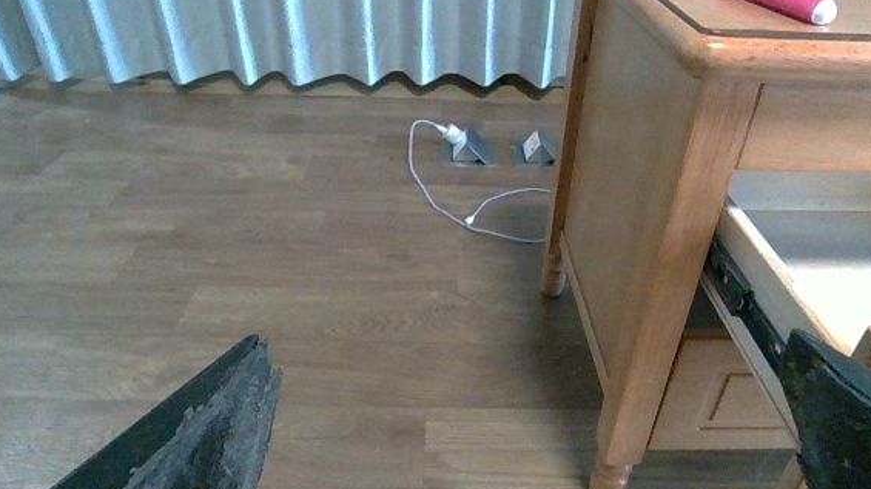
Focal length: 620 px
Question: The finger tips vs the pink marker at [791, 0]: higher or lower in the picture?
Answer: lower

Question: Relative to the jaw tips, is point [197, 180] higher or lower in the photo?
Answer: higher

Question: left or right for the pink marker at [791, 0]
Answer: right

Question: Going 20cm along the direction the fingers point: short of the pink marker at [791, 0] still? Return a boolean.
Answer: true

